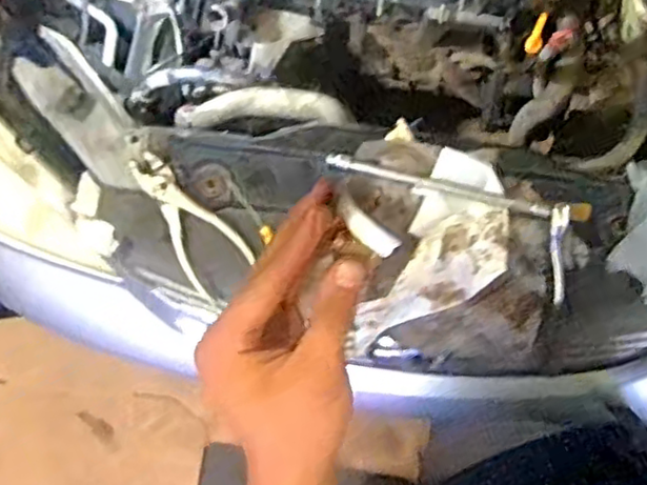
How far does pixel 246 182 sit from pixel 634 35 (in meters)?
0.523

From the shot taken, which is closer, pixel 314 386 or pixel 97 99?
pixel 314 386

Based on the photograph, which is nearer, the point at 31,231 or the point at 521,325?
the point at 521,325

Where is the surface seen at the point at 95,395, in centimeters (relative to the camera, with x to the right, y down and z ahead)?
(-49.9, 34.8, 173.1)

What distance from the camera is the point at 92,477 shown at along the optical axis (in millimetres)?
1749

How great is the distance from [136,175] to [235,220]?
121 millimetres

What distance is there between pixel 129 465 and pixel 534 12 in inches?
55.07

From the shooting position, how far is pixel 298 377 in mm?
379

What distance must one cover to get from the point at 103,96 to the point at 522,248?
21.28 inches

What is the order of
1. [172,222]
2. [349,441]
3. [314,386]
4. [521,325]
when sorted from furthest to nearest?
[349,441]
[172,222]
[521,325]
[314,386]

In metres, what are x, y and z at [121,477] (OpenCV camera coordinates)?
(-0.443, 0.544, 1.748)

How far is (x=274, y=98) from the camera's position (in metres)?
0.888

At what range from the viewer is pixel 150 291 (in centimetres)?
92.0

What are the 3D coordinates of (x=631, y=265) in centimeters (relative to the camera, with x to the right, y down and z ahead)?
(35.6, 2.8, 71.6)

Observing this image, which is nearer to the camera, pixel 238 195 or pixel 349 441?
pixel 238 195

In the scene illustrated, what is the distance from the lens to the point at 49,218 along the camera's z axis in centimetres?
90.6

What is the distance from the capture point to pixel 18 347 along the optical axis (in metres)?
1.708

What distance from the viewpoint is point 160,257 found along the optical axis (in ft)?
2.858

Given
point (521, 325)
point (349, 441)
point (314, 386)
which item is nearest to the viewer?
point (314, 386)

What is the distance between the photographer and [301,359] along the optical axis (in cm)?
37.8

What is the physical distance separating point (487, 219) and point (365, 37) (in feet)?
1.712

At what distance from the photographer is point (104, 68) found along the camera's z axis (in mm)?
1062

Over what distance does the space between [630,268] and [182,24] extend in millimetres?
778
